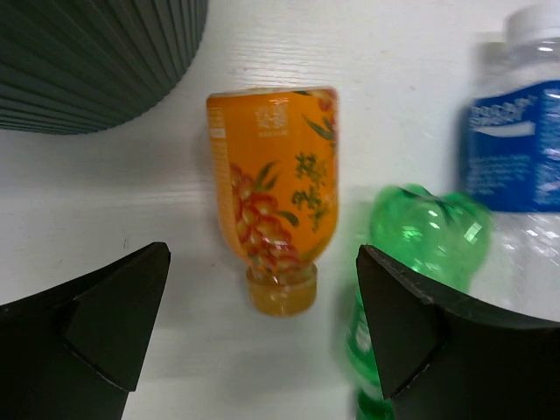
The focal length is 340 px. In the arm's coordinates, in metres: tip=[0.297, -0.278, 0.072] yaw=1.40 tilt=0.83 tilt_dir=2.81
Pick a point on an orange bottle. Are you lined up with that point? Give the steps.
Orange bottle: at (273, 193)
Going straight down, the gripper lands at: (258, 248)
Offset right in the image ≈ 0.005 m
Offset up in the image ≈ 0.025 m
Image right, in the arm's axes = (cos(yaw), sin(yaw)) = (cos(1.40), sin(1.40)) = (0.170, 0.985)
Image up, in the arm's axes = (-sin(yaw), cos(yaw)) = (-0.985, 0.170)
Move = offset right * image right + offset up * image up = 0.005 * (0.170, 0.985) + 0.025 * (-0.985, 0.170) = (-0.024, 0.009) m
Goal = tip + move = (0.297, -0.278) + (-0.024, 0.009) = (0.273, -0.269) m
Distance to move = sqrt((-0.024)^2 + 0.009^2) = 0.026 m
Lined up (within 0.02 m)? 0.026 >= 0.02, so no
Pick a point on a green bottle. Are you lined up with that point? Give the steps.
Green bottle: at (429, 231)
Going straight down, the gripper lands at: (258, 248)
Offset right in the image ≈ 0.083 m
Offset up in the image ≈ 0.006 m
Image right, in the arm's axes = (cos(yaw), sin(yaw)) = (cos(1.40), sin(1.40)) = (0.170, 0.985)
Image up, in the arm's axes = (-sin(yaw), cos(yaw)) = (-0.985, 0.170)
Move = offset right * image right + offset up * image up = 0.083 * (0.170, 0.985) + 0.006 * (-0.985, 0.170) = (0.008, 0.083) m
Goal = tip + move = (0.297, -0.278) + (0.008, 0.083) = (0.305, -0.195) m
Distance to move = sqrt(0.008^2 + 0.083^2) = 0.083 m
Lined up (within 0.02 m)? 0.083 >= 0.02, so no
